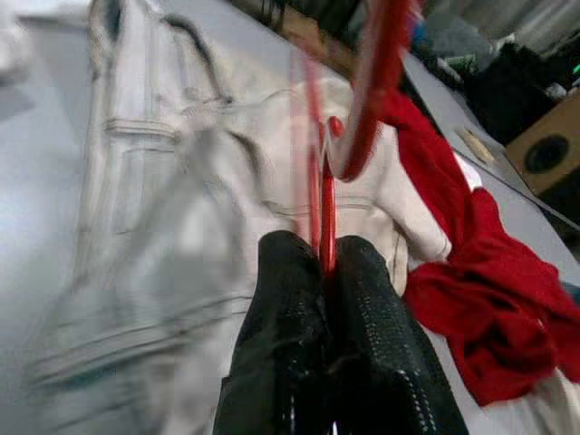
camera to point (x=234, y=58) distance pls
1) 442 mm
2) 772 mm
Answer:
1
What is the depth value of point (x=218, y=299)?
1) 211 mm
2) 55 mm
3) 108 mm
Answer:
1
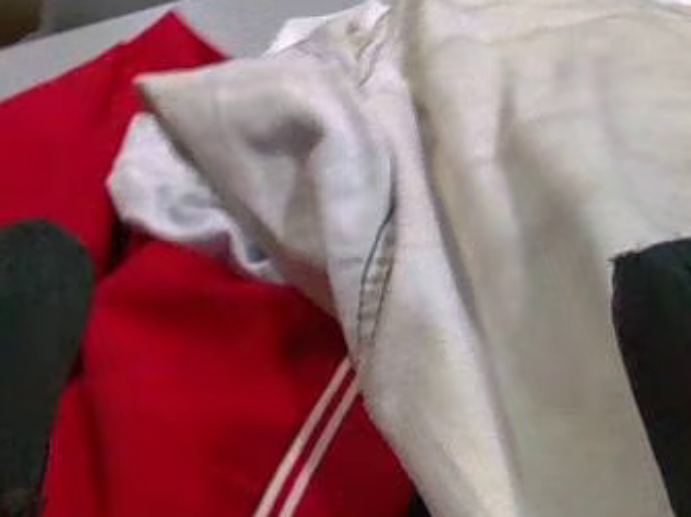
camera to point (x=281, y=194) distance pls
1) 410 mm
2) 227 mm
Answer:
2
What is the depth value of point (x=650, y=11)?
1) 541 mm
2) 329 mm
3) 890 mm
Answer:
2
